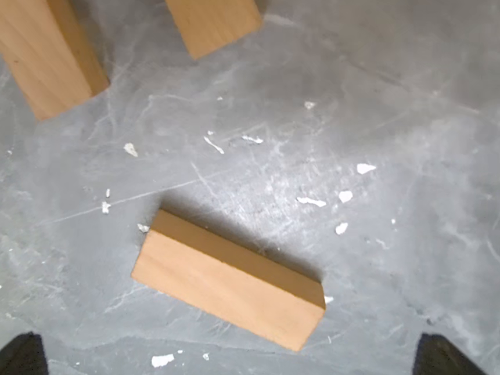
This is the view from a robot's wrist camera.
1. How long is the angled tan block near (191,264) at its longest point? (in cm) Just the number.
7
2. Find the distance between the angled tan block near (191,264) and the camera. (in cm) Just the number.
15
